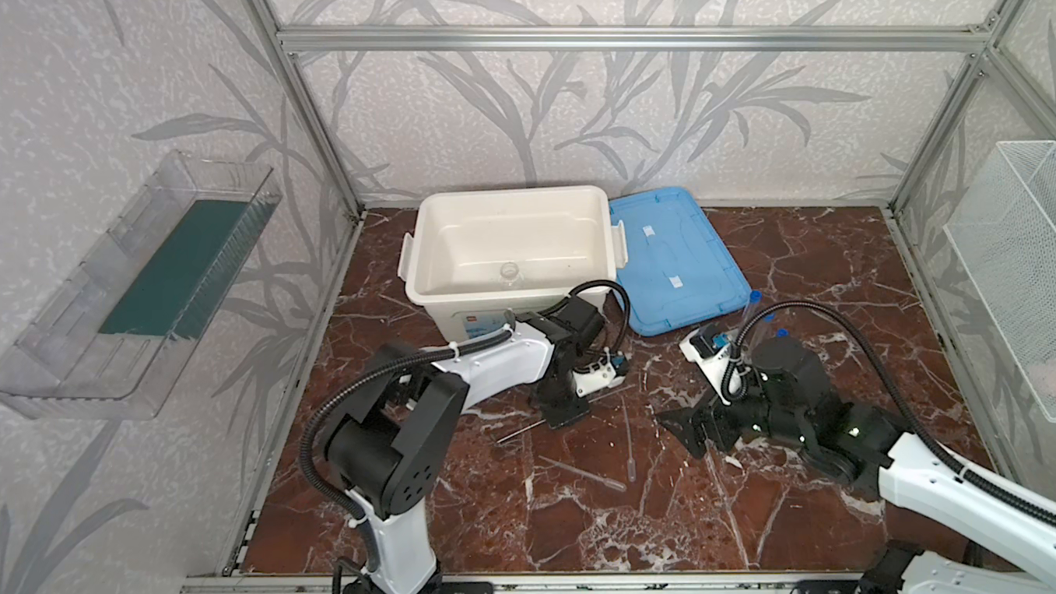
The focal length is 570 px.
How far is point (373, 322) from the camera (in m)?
1.052
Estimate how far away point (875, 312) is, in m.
1.068
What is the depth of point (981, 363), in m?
1.032
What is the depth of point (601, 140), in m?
1.156
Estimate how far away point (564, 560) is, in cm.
80.0
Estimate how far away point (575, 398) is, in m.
0.843
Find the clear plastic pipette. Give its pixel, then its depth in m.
(631, 469), 0.874 m
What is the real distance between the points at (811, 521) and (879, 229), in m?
0.649
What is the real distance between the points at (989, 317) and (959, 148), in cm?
41.5
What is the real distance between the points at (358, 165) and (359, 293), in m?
0.280
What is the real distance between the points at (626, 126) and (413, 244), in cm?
46.8
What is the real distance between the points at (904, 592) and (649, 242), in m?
0.711
